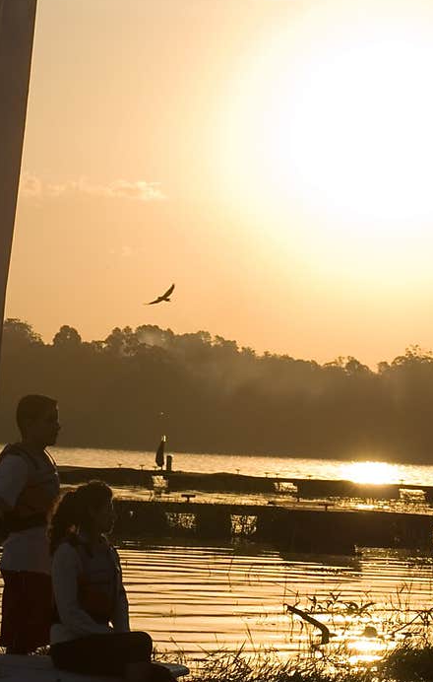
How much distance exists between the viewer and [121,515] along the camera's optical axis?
50154 mm

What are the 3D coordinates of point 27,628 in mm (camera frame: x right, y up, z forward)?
(-1464, -2207, 12041)

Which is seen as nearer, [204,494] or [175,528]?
[175,528]

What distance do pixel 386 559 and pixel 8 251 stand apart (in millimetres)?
33823

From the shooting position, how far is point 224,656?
57.0ft

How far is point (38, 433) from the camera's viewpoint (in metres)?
11.4

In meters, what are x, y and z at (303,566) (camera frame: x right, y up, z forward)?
(2.17, -5.63, 39.45)

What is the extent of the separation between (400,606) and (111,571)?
1552cm

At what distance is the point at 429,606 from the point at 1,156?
700 inches

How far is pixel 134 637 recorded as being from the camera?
11806 mm

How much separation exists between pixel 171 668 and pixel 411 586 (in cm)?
2120

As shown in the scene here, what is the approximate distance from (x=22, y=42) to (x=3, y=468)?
10.8 feet

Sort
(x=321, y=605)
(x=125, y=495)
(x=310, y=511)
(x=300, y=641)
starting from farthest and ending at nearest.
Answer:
(x=125, y=495)
(x=310, y=511)
(x=321, y=605)
(x=300, y=641)

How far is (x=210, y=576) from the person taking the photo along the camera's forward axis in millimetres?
32952

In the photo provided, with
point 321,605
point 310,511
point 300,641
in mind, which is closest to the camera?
point 300,641

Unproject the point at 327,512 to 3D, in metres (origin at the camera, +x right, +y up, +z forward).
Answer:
(3.42, -5.30, 48.58)

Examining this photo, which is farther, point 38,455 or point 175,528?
point 175,528

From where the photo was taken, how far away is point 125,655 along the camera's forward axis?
38.5ft

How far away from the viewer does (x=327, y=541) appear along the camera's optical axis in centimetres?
4769

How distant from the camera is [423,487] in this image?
79.5 m

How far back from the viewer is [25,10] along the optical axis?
11.9 m

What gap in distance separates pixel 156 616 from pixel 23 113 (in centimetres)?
1288

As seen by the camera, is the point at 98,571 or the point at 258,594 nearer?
the point at 98,571
